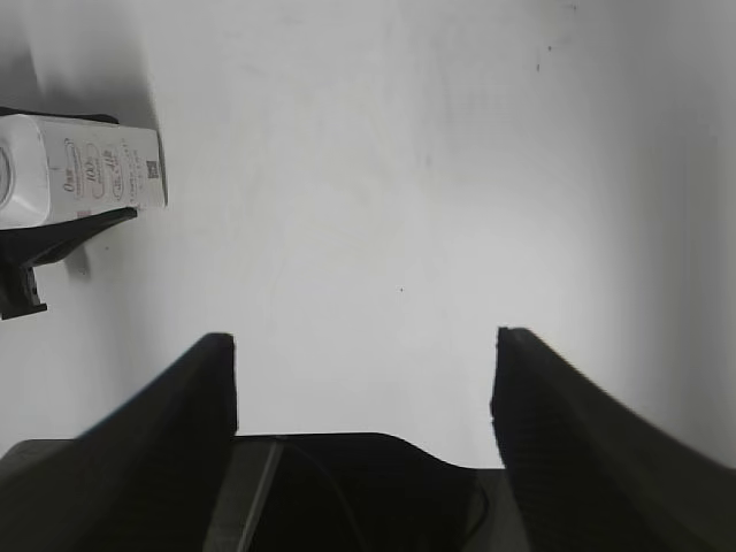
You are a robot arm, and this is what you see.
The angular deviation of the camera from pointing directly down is 22°.
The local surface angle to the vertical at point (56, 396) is 90°.
